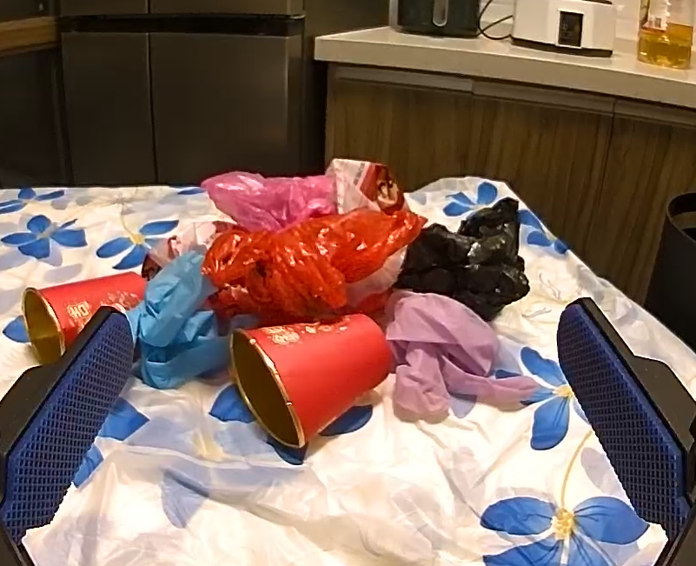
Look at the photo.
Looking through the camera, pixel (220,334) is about 14.1 inches away.
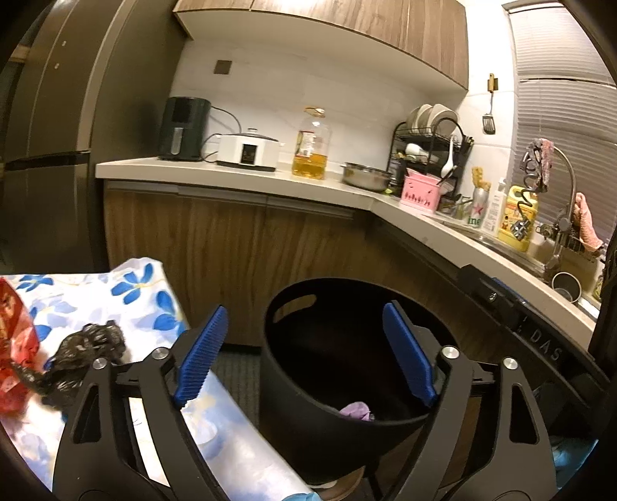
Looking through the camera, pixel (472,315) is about 13.2 inches away.
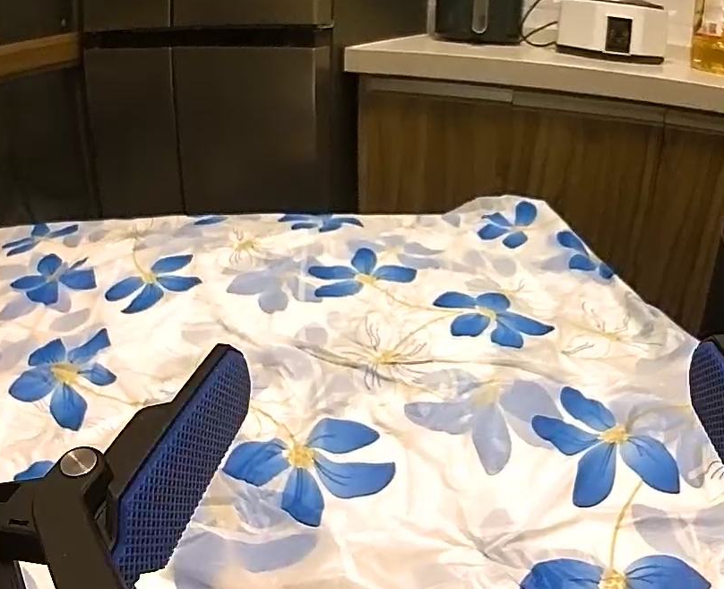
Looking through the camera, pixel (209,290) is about 19.3 inches away.
